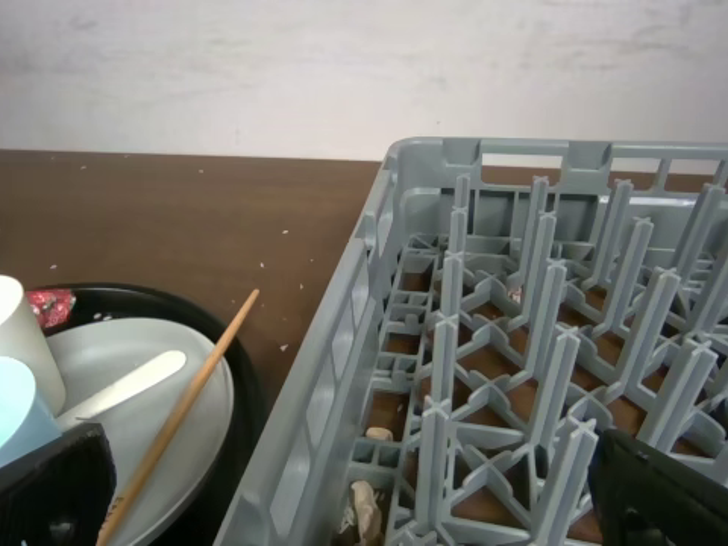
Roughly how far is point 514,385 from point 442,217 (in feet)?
0.579

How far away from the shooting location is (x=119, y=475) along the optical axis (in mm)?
268

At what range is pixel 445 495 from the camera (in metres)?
0.241

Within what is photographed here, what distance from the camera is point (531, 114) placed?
22.15 inches

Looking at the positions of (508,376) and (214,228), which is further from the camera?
(214,228)

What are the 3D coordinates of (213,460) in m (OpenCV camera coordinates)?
(-0.080, 0.100, 0.258)

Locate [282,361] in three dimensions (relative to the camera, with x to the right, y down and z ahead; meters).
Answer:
(-0.057, 0.062, 0.345)

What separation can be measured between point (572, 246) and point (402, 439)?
0.240 metres

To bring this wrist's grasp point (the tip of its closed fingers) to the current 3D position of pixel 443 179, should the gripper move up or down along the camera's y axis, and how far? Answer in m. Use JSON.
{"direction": "up", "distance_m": 0.113}

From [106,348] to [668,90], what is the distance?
1.918ft

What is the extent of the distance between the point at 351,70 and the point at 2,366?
0.476 m

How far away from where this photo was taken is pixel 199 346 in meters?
0.337

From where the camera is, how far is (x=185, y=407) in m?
0.279

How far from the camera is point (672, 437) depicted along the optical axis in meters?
0.240

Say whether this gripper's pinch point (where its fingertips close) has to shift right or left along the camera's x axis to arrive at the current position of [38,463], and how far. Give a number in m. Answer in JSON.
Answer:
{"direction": "left", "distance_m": 0.045}

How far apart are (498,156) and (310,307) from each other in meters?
0.202

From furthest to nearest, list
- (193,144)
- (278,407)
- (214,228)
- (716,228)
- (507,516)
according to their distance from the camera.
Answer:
(193,144) → (214,228) → (716,228) → (507,516) → (278,407)

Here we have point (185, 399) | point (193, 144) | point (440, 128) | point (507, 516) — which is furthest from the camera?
point (193, 144)

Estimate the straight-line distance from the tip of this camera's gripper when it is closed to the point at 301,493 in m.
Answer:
0.108

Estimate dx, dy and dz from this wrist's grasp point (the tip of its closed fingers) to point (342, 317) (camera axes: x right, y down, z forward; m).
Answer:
(-0.007, -0.013, 0.145)

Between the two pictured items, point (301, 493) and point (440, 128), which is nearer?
point (301, 493)

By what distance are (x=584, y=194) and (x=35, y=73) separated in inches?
28.36

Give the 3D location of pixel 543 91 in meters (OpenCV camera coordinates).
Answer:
(0.197, -0.199, 0.546)

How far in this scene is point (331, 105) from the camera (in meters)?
0.604

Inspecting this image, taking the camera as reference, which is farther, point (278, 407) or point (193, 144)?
point (193, 144)

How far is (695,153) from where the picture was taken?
370mm

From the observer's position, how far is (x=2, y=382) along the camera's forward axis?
0.227 metres
